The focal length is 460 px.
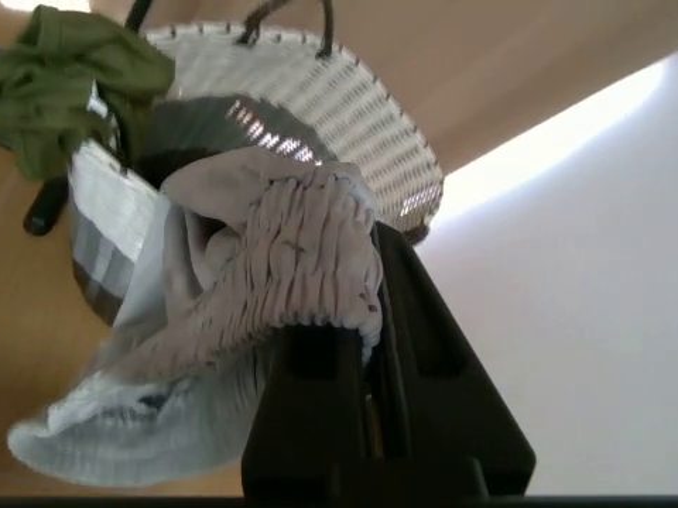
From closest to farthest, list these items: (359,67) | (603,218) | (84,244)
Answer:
(84,244) → (359,67) → (603,218)

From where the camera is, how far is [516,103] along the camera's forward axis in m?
0.976

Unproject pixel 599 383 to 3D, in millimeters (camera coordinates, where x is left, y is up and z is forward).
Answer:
(-409, -203, 723)

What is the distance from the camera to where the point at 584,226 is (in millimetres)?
852

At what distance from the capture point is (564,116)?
0.985m

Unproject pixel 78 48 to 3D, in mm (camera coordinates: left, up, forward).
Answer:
(201, 159, 342)

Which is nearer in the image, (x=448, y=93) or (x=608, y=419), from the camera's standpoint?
(x=608, y=419)

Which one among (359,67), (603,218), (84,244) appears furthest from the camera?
(603,218)

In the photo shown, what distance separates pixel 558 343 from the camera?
0.795m

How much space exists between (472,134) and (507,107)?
0.101m

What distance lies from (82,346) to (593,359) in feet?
2.698

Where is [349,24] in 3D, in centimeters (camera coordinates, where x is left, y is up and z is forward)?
(-2.0, 43.6, 86.4)

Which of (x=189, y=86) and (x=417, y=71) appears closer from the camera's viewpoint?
(x=189, y=86)

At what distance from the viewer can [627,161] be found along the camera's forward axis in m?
0.837

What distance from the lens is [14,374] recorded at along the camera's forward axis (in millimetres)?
642

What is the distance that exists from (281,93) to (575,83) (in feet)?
1.951

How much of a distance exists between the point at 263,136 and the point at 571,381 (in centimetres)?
65.8

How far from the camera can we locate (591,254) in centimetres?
81.8

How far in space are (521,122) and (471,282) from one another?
370mm

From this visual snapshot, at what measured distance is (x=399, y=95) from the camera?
990 mm

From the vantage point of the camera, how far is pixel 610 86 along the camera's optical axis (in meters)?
0.900

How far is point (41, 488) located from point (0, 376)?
0.170 meters

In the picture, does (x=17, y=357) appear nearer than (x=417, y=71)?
Yes
